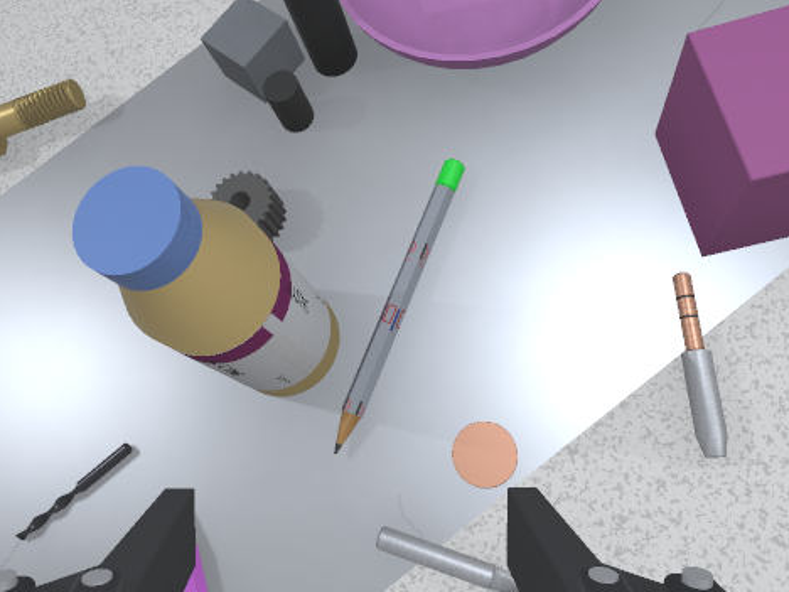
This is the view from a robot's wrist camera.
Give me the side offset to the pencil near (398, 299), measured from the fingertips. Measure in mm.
Right: 19 millimeters

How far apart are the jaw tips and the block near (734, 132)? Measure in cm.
16.3 centimeters

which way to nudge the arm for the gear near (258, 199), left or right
Left

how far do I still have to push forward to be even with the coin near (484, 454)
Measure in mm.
102 millimeters

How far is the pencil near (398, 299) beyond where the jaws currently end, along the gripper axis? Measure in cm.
12.6 centimeters

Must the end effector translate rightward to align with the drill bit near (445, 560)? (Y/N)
Y

